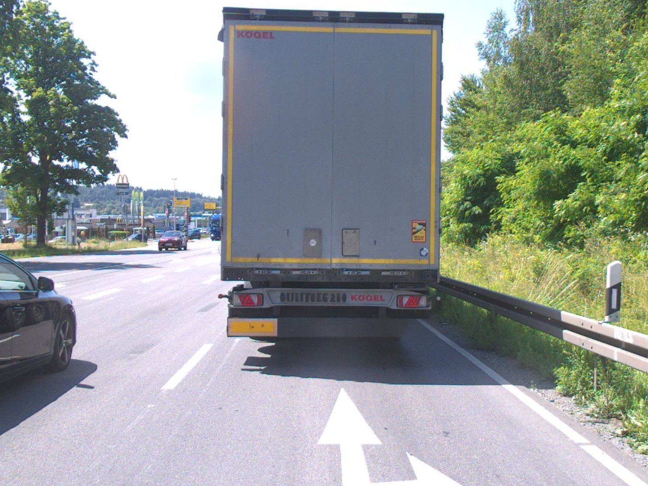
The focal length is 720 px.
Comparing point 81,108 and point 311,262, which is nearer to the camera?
point 311,262

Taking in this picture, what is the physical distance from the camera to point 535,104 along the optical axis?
117 feet

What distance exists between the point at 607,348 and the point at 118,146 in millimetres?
56719

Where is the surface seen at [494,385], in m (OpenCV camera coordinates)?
(1.82, 1.45, 7.65)

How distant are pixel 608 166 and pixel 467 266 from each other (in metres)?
6.43

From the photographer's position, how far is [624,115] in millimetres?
16193

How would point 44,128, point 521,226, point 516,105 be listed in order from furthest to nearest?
point 44,128 > point 516,105 > point 521,226

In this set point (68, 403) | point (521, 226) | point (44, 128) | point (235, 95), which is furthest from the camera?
point (44, 128)

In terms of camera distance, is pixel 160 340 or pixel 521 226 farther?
pixel 521 226

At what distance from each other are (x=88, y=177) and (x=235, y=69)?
54969mm

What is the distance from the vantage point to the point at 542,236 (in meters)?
21.4

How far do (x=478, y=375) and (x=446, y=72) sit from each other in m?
3.33

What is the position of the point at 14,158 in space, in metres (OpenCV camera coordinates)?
(-22.34, -5.85, 52.62)

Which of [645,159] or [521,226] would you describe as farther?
[521,226]

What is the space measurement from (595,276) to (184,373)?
8984 millimetres

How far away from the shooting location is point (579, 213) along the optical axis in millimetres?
20039

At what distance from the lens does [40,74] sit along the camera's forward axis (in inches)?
2152

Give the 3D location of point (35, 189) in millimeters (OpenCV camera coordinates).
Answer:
(-20397, -3597, 51447)

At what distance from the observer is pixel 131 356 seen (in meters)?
9.15

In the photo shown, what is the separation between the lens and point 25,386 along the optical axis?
716cm

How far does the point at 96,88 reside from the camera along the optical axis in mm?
54530

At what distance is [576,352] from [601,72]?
56.2 feet

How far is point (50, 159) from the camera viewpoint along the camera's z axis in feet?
176
